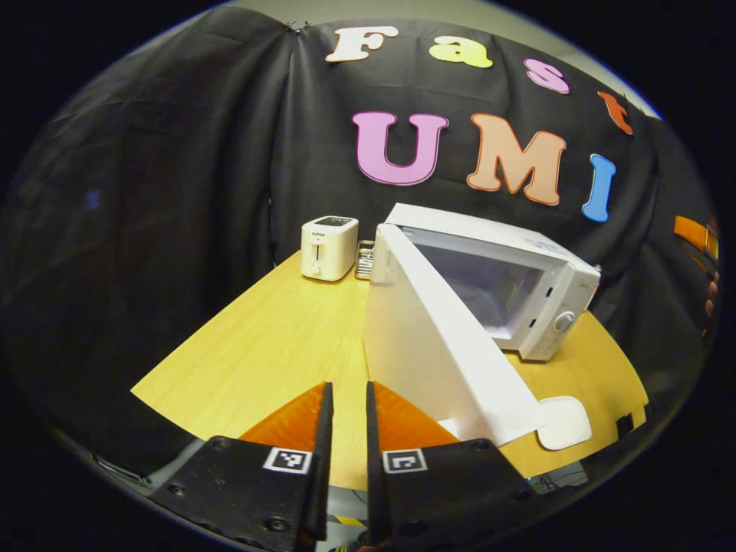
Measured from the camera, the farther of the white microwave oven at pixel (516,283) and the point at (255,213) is the point at (255,213).
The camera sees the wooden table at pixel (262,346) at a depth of 39 cm.
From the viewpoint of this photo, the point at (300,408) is 10 cm away.
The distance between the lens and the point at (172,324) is 50 cm.
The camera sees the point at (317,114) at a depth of 65 cm.
